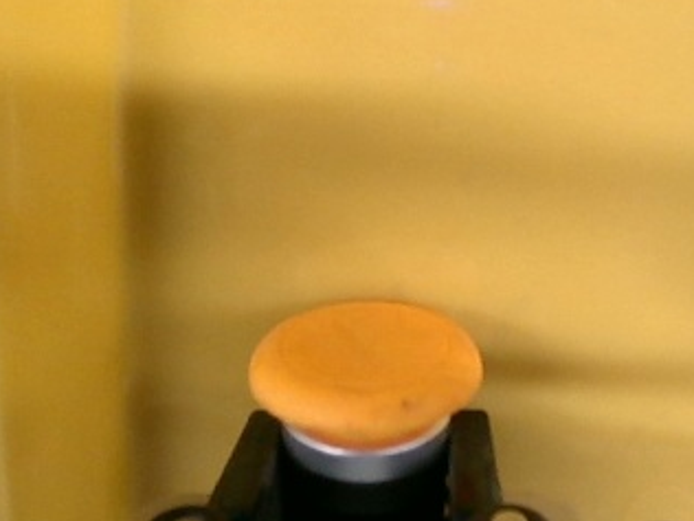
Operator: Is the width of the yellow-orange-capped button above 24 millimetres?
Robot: Yes.
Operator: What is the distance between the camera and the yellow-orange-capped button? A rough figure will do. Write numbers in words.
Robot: One hundred forty-one millimetres.
